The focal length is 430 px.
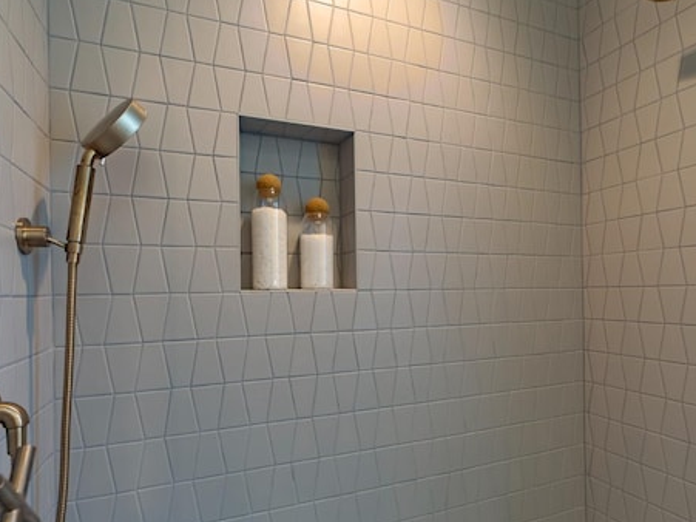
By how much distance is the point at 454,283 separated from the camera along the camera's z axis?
1.16 m

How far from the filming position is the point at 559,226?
51.8 inches

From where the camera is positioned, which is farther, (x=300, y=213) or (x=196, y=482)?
(x=300, y=213)

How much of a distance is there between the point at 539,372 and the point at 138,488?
1.08 m

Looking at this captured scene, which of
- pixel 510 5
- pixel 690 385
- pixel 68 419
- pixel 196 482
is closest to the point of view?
pixel 68 419

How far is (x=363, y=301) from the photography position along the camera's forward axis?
3.46ft

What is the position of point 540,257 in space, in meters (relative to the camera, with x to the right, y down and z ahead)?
(0.57, -0.01, 1.28)

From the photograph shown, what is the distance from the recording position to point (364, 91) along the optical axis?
1076 millimetres

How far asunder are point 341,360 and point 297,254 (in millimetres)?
287

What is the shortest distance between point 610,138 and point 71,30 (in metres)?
1.35

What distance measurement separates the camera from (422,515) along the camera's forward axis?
1.08 m

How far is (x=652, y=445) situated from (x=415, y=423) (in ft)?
2.10

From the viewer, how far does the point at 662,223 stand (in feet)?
3.68

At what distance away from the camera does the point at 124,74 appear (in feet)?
2.88

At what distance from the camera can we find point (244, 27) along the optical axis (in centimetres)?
97

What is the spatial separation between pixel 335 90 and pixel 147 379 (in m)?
0.76

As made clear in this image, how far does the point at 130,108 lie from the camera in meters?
0.73

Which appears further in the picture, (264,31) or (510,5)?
(510,5)

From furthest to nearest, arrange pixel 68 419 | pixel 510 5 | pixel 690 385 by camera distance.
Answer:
pixel 510 5
pixel 690 385
pixel 68 419

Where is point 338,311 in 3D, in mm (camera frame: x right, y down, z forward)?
(-22, 122, 1030)

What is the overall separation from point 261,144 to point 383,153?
0.98 ft

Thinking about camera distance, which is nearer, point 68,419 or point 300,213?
point 68,419

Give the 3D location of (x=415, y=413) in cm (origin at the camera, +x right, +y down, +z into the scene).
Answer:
(18, 39, 109)
